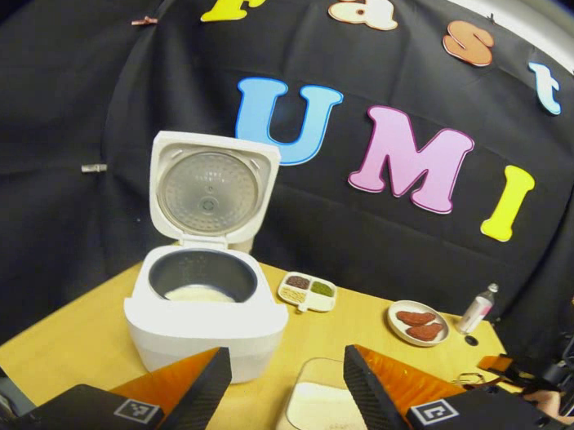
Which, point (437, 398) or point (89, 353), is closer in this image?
point (437, 398)

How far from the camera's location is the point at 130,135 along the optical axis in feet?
2.677

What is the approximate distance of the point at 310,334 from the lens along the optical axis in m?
0.535

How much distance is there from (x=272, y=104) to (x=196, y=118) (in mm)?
265

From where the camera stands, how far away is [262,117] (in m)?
0.767

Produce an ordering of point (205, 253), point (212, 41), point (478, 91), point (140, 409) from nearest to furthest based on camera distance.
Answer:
point (140, 409) < point (205, 253) < point (478, 91) < point (212, 41)

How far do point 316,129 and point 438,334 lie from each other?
2.517 ft

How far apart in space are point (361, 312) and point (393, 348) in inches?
6.33

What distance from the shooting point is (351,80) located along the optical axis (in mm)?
680

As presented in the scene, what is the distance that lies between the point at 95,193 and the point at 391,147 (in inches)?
42.18

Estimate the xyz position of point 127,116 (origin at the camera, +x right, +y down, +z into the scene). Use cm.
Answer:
(-59.9, -44.0, 79.4)

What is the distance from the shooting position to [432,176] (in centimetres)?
70.6

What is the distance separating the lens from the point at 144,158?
2.776 ft

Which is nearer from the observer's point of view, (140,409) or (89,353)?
(140,409)

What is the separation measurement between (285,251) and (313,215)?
0.173 meters

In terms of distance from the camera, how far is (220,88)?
0.763 metres

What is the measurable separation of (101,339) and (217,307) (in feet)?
0.996

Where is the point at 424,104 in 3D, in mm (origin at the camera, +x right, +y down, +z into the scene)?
(416, -388, 648)

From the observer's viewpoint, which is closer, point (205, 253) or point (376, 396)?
point (376, 396)

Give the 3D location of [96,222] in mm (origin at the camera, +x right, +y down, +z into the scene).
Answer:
(-769, 18, 854)

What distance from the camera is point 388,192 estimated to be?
753mm

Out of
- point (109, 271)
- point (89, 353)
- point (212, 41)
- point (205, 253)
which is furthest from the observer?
point (109, 271)

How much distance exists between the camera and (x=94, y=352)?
1.042ft
